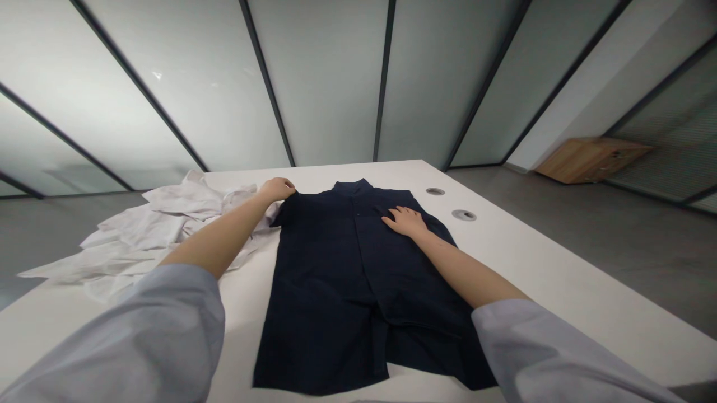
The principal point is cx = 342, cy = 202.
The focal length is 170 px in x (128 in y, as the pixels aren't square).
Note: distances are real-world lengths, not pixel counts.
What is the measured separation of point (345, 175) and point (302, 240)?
0.462 m

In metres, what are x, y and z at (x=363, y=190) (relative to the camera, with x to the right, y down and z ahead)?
(0.080, -0.064, 0.679)

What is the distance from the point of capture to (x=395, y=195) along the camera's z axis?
0.640 m

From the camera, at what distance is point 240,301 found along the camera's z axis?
13.72 inches

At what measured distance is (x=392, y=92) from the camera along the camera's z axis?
1590 millimetres

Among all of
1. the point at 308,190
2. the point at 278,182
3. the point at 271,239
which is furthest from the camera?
the point at 308,190

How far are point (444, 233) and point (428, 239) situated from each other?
0.311 feet

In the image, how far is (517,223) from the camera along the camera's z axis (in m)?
0.515

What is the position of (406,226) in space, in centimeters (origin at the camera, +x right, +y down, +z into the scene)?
(17.0, 8.6, 46.9)

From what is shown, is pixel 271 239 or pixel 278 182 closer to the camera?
pixel 278 182

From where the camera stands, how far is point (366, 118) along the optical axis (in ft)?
5.730

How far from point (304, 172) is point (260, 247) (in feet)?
1.819

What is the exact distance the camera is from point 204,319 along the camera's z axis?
192mm

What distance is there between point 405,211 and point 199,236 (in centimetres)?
48.4

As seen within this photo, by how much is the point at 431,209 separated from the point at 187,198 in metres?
0.725

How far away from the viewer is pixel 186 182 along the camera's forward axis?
49.8 cm

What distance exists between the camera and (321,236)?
1.574 feet

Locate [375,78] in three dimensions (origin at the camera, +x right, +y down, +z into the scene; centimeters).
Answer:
(27.5, -140.3, 148.4)

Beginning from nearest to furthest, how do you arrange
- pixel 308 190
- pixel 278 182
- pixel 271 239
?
pixel 278 182 → pixel 271 239 → pixel 308 190

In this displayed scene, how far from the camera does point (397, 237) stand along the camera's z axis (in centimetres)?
45.8

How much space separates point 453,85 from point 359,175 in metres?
1.704
